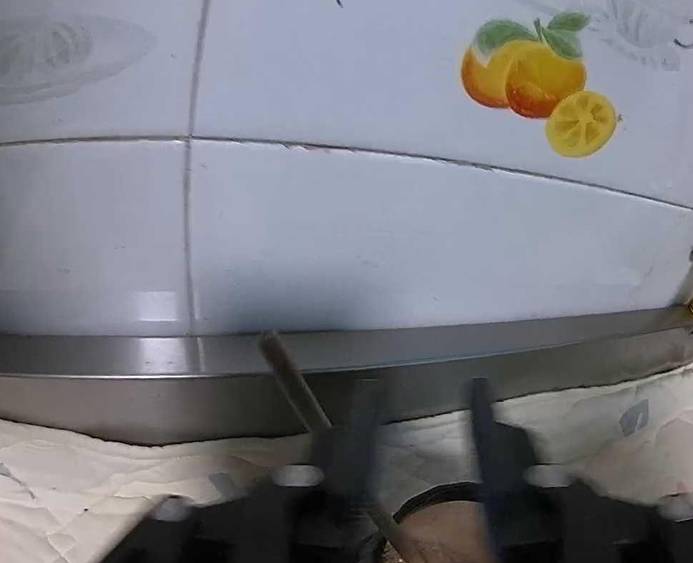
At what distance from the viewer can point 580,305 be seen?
297mm

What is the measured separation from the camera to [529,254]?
0.800 feet

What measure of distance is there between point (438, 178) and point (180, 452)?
8.27 inches

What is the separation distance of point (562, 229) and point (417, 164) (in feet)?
0.36

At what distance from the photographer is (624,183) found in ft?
0.72

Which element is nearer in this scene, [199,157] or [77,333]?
[199,157]

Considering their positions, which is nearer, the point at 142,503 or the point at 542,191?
the point at 542,191

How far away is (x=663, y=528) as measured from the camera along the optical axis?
5.2 centimetres

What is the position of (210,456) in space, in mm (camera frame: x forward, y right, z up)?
(246, -86, -105)

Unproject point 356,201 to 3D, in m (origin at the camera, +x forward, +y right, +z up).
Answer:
(0.193, 0.004, 0.035)

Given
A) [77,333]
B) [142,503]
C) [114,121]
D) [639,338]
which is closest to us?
[114,121]

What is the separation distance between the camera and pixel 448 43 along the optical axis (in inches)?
5.83

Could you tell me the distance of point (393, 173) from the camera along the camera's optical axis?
18.7cm

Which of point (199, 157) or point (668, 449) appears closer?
point (199, 157)

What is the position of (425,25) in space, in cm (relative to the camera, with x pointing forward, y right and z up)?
(14.2, 2.6, 9.4)

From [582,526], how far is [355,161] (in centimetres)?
15.5

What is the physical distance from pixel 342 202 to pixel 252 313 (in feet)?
0.26

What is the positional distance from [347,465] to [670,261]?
0.34 metres

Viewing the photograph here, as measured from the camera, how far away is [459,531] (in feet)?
0.65

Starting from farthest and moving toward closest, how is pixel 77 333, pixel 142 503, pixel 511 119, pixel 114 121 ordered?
pixel 142 503, pixel 77 333, pixel 511 119, pixel 114 121

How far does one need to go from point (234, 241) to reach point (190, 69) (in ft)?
0.26

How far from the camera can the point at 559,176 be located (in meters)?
0.21

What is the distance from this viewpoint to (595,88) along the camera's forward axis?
0.17m
